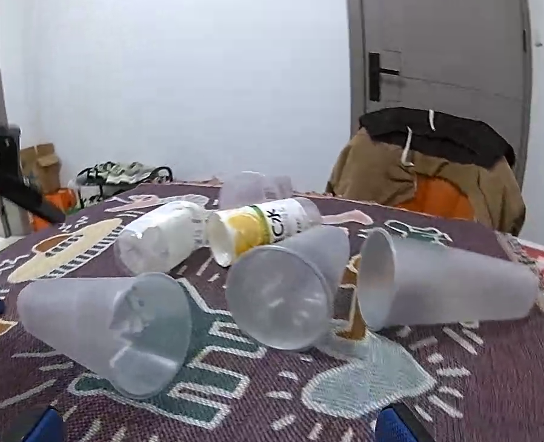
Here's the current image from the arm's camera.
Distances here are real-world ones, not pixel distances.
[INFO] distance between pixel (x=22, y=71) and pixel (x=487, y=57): 3.00 m.
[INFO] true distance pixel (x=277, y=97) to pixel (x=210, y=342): 1.72 m.
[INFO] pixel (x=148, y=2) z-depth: 1.83 m.
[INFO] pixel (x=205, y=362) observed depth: 0.27 m.
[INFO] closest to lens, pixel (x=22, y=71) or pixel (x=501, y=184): Pixel (x=501, y=184).
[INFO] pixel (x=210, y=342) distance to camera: 0.29 m.
